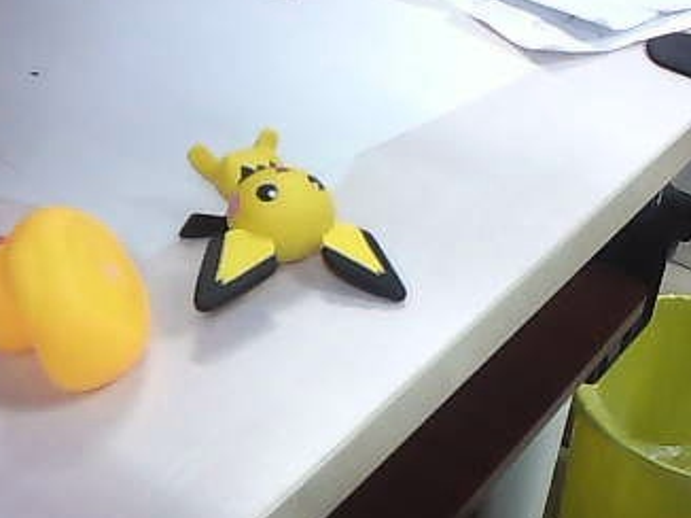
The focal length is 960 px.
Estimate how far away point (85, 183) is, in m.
0.332
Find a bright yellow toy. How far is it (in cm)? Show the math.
Location: (58, 289)
Edge pixels: (4, 237), (115, 376)
Size in pixels = sqrt((115 - 4)^2 + (376 - 237)^2) = 178 px
True size ≈ 4.4 cm
Depth = focal length * true size / size in pixels = 960 * 4.4 / 178 = 23.7 cm
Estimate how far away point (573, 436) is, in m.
1.019
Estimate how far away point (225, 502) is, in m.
0.236
